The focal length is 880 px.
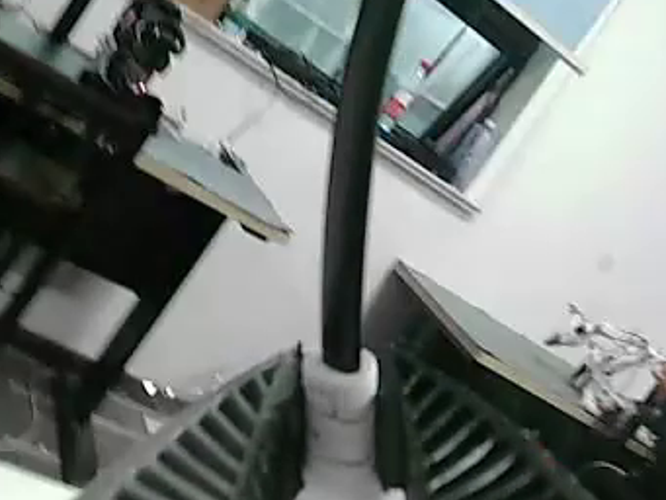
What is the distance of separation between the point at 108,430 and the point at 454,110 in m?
0.997

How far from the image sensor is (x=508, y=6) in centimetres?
177.9

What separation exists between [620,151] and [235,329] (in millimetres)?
968

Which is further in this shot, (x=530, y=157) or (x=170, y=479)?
(x=530, y=157)

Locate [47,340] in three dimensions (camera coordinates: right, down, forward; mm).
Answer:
(-574, 181, 1831)

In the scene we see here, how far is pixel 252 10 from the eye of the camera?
1727 mm

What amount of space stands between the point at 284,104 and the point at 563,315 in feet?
2.919

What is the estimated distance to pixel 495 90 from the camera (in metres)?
1.937

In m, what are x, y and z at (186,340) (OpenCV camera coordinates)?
(-0.313, 0.193, 1.924)

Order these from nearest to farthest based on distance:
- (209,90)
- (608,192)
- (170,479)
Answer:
(170,479) < (209,90) < (608,192)

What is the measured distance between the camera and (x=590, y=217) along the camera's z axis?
2.062m

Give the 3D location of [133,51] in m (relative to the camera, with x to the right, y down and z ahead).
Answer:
(-0.256, -0.256, 1.137)

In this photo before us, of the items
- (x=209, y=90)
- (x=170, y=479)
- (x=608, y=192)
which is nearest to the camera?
(x=170, y=479)

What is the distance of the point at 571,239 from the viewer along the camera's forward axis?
81.44 inches

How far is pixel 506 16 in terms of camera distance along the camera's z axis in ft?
6.036

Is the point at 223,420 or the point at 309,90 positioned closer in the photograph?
the point at 223,420

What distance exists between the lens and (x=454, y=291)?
203.3 centimetres

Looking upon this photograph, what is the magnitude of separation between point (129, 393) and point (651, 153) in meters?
1.312

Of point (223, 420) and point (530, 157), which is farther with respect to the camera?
point (530, 157)

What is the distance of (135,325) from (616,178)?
1.138m

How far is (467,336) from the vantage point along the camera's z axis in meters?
1.708

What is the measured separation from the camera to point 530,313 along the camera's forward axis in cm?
212.6
